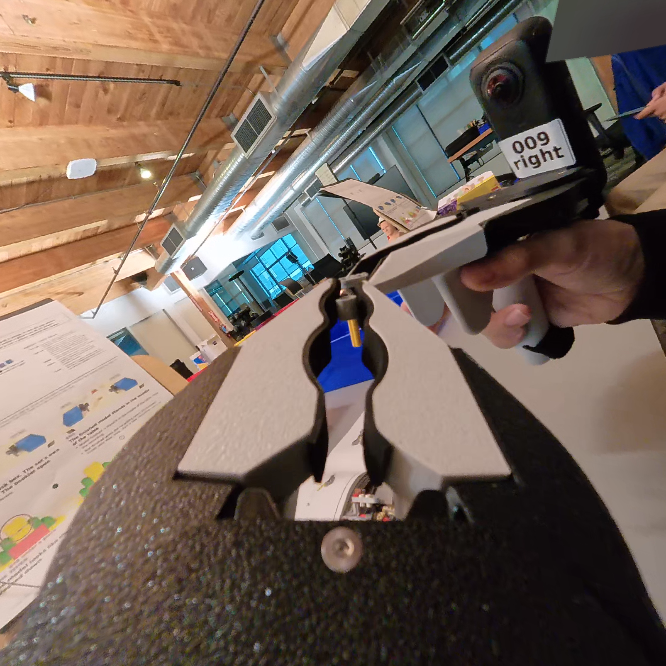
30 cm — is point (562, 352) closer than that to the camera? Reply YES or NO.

YES

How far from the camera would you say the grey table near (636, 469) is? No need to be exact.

21 cm

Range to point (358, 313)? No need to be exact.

13 cm

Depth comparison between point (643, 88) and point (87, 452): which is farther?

point (643, 88)

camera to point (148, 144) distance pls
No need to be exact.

374 cm

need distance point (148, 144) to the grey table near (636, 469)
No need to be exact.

473 cm

